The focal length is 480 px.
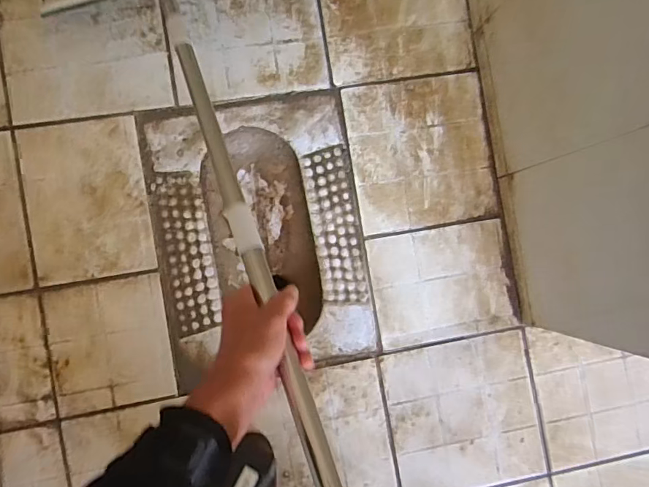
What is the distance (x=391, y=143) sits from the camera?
3.180ft

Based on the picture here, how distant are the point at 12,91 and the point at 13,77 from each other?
2.6cm

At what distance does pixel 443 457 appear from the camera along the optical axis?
3.160ft

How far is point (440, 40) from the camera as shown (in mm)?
974

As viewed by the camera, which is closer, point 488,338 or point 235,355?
point 235,355

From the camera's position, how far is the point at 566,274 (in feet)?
2.68

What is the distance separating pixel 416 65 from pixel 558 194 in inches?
15.35

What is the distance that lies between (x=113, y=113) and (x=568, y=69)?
31.83 inches

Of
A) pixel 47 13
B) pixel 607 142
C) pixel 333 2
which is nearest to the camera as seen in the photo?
pixel 607 142

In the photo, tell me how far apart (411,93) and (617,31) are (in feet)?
1.32

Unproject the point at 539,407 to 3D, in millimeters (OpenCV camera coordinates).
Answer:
(442, 337, 978)

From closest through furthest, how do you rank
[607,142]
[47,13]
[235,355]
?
[235,355], [607,142], [47,13]

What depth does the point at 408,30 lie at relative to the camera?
978mm

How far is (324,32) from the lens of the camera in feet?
3.16

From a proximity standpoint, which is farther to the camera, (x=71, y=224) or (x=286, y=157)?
(x=286, y=157)

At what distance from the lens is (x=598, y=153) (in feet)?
2.23

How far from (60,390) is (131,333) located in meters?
0.17

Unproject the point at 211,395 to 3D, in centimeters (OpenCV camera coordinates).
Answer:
(-9.8, 13.2, 41.5)

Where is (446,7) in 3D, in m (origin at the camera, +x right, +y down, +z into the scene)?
(0.254, -0.489, 0.989)

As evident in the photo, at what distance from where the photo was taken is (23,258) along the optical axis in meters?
0.90

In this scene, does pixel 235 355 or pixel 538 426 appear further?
pixel 538 426

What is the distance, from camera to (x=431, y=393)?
3.161ft

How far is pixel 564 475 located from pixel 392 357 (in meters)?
0.43
